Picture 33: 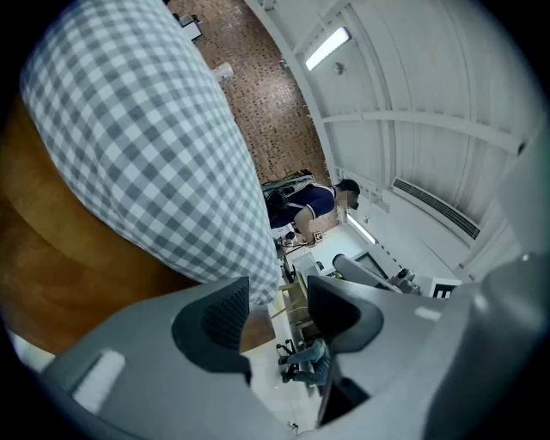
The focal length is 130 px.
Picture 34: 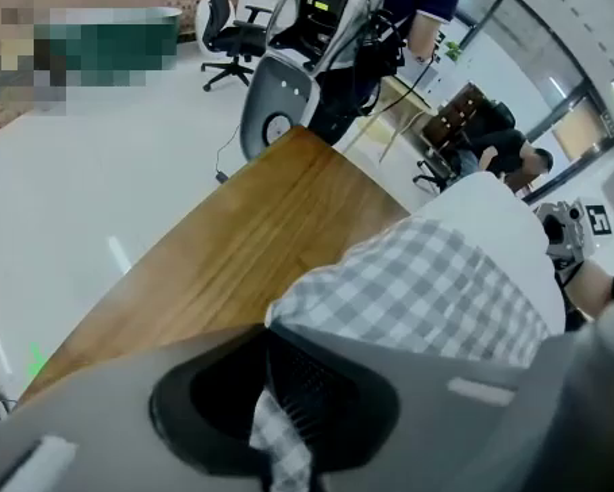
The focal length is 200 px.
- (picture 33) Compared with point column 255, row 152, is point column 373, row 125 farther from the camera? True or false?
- False.
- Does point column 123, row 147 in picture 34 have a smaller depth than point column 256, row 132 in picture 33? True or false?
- True.
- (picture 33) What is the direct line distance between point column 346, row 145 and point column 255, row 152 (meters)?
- 2.21 metres.
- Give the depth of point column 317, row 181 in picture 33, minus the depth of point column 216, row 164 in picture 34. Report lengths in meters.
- 2.63 metres.
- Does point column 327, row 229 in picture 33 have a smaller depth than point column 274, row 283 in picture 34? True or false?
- False.
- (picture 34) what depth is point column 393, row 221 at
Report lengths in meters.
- 0.40 metres.
